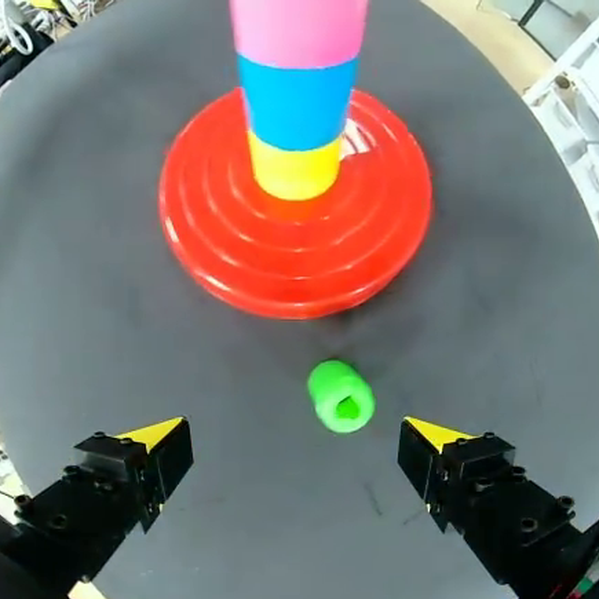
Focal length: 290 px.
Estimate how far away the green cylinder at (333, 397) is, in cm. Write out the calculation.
Actual size ≈ 2.5 cm
Edges: (314, 405), (370, 385)
Apparent size = sqrt((370 - 314)^2 + (405 - 385)^2) = 59 px
Distance = focal length * actual size / apparent size = 290 * 2.5 / 59 = 12.3 cm
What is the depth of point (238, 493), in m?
0.163
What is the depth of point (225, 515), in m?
0.162
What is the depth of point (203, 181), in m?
0.145
